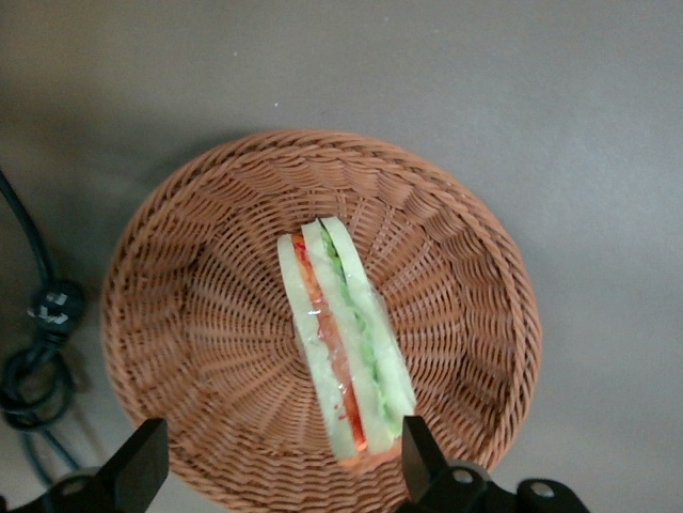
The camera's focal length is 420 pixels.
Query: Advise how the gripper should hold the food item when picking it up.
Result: Gently, without squashing it
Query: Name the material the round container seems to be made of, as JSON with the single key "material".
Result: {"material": "woven wicker"}
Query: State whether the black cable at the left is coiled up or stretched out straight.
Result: Partly coiled up
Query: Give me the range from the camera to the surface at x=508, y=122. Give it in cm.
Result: 28.3 cm.
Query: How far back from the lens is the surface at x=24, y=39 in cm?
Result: 29.6 cm.
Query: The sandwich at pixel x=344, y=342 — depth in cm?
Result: 25.1 cm.
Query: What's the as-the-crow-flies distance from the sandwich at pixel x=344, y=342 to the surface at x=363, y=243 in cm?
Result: 7.8 cm.
